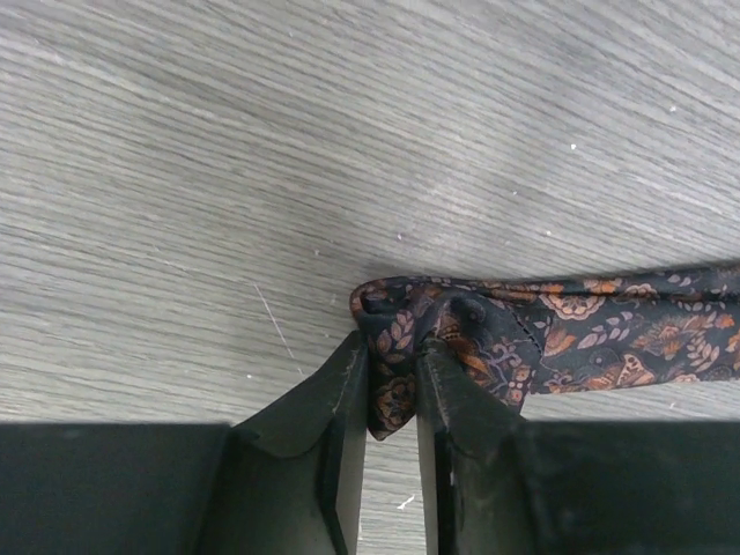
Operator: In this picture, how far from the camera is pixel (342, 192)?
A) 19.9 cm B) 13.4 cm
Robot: B
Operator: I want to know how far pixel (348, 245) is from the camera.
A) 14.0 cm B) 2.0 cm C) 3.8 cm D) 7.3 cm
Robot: A
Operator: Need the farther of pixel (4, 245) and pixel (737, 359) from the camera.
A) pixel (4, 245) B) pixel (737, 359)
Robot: B
